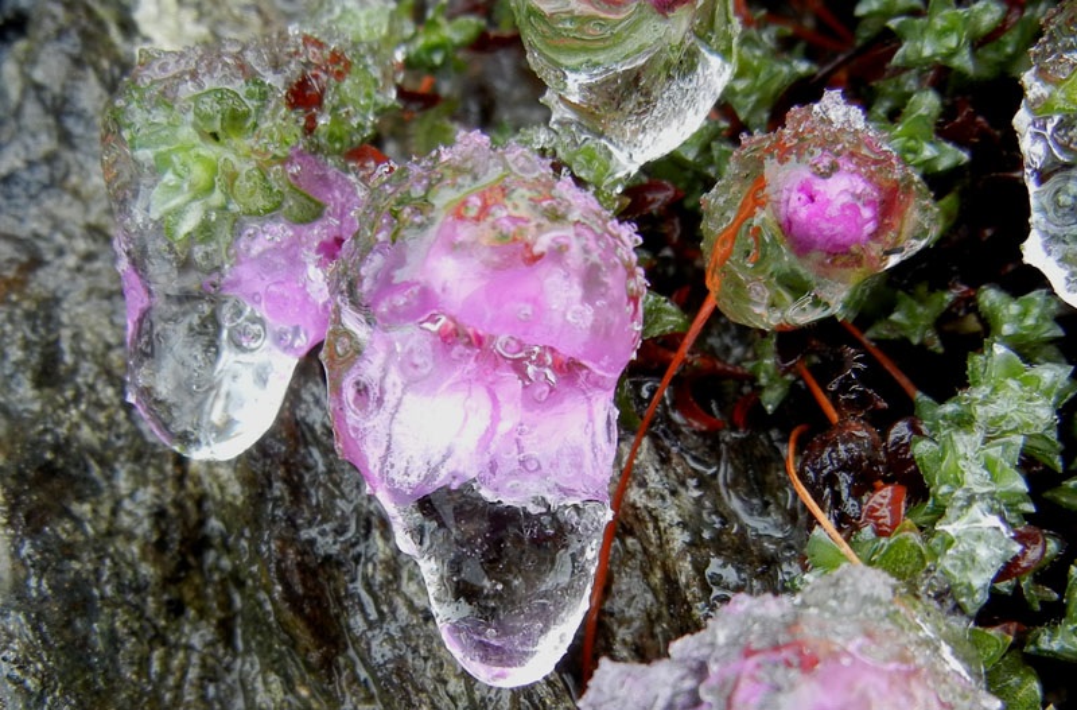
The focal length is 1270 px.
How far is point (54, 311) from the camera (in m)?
0.085
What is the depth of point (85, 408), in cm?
8.2
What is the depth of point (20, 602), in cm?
7.4
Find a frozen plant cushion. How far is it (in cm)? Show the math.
Pixel: (485, 388)
Opposite edges: (469, 134), (509, 683)
Size in pixels = sqrt((509 - 469)^2 + (683 - 134)^2) = 550 px
Real size: about 2.7 cm
Depth = focal length * real size / size in pixels = 1270 * 2.7 / 550 = 6.2 cm
